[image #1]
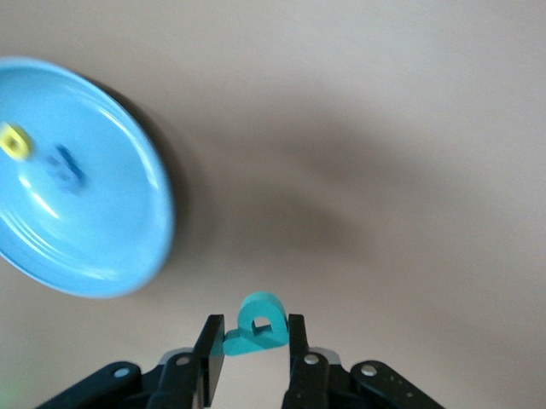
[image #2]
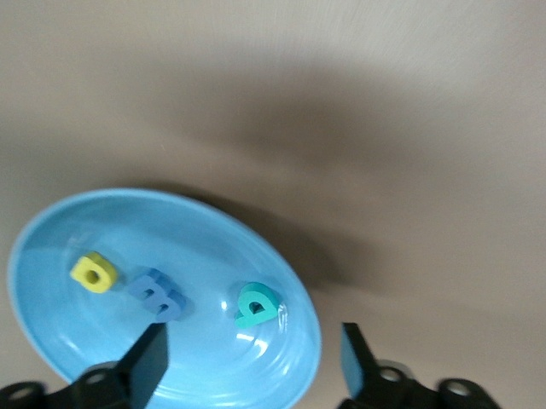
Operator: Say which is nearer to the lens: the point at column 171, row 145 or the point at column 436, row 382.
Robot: Going with the point at column 171, row 145.
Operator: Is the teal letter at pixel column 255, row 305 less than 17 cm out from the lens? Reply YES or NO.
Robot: NO.
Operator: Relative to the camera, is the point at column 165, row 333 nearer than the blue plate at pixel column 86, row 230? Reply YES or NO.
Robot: YES.
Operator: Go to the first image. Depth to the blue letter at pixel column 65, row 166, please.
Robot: I'd estimate 27.6 cm.
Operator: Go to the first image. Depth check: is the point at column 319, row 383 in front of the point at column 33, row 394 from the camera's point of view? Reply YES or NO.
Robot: YES.
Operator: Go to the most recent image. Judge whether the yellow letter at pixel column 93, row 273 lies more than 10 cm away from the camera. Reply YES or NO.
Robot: YES.
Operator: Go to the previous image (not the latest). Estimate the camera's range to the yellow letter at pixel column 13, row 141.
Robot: It's about 27.7 cm away.
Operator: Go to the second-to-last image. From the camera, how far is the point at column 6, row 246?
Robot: That's 30.1 cm.
